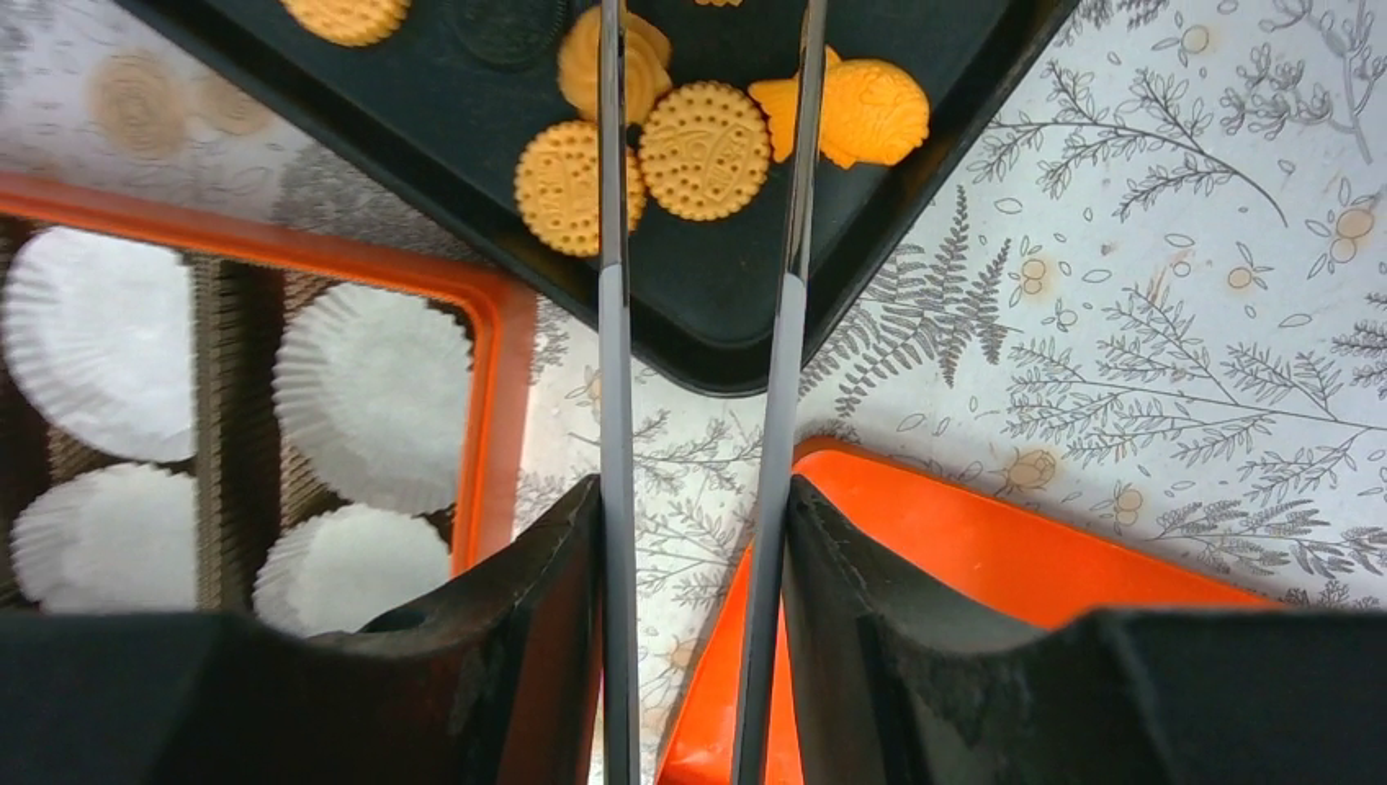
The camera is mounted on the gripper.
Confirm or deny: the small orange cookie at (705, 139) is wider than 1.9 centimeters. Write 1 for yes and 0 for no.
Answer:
1
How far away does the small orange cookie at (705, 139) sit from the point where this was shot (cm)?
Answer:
Its depth is about 26 centimeters.
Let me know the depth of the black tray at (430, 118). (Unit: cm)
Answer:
27 centimeters.
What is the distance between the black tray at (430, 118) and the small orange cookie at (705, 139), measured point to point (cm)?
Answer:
Around 11 centimeters, point to point.
